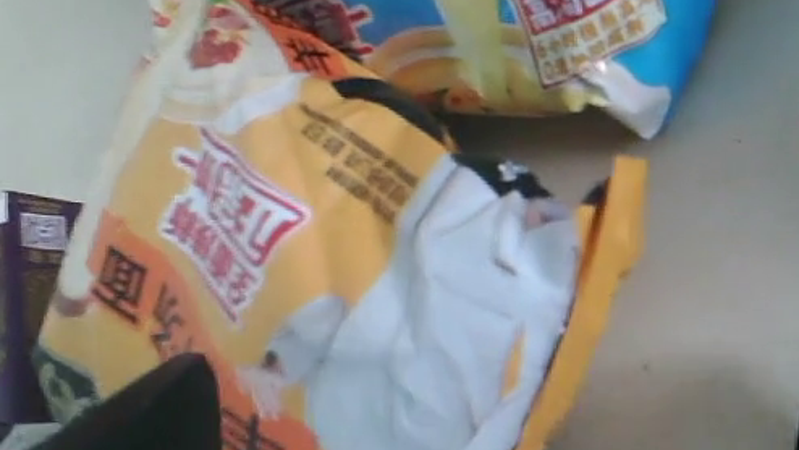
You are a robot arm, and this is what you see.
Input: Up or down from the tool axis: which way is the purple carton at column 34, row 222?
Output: down
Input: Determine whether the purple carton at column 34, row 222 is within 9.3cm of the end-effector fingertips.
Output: no
